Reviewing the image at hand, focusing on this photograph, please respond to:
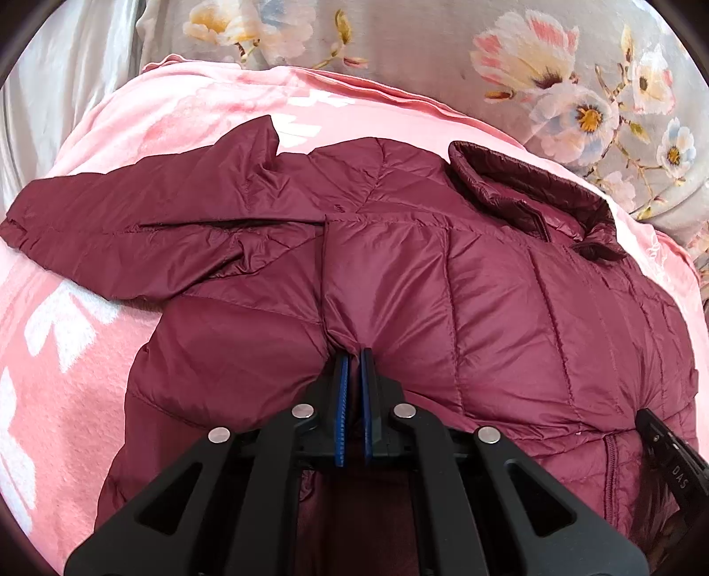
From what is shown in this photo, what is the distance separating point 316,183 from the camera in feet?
0.63

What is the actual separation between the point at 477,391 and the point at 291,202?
0.469ft

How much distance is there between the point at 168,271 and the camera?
119mm

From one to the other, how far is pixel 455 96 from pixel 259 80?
34.9cm

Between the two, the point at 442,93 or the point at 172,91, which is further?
the point at 442,93

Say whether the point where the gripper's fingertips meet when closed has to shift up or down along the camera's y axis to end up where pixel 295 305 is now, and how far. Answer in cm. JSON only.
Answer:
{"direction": "up", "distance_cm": 2.7}

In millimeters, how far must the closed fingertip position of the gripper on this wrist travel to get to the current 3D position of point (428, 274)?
56

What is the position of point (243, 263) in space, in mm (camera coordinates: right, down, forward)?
(-58, -12, 134)

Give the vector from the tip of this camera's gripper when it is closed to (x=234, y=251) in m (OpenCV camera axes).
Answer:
(-0.064, -0.054, 0.005)

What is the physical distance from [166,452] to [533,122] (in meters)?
0.61

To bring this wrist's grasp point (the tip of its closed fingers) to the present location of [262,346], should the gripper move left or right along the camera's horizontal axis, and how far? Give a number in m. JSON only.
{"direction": "left", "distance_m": 0.037}

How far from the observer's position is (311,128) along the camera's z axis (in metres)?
0.31

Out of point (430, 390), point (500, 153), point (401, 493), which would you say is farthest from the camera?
point (500, 153)

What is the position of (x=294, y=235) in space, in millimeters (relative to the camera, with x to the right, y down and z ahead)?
(-34, -29, 149)

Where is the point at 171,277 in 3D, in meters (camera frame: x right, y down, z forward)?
(-0.095, -0.005, 0.118)

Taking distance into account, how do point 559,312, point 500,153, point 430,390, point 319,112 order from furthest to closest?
point 319,112 → point 500,153 → point 559,312 → point 430,390

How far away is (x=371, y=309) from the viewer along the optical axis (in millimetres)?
122

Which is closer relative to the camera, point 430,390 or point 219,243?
point 430,390

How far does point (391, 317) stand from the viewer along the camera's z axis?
0.12m

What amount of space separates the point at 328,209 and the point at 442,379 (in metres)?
0.12

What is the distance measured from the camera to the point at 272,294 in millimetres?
123

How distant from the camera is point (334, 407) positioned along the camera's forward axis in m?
0.08

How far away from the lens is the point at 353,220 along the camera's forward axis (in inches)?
6.33

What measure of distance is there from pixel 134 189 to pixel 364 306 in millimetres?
214

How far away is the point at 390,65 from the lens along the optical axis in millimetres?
352

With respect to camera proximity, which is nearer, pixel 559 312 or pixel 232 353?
pixel 232 353

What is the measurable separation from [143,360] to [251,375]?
5.2 centimetres
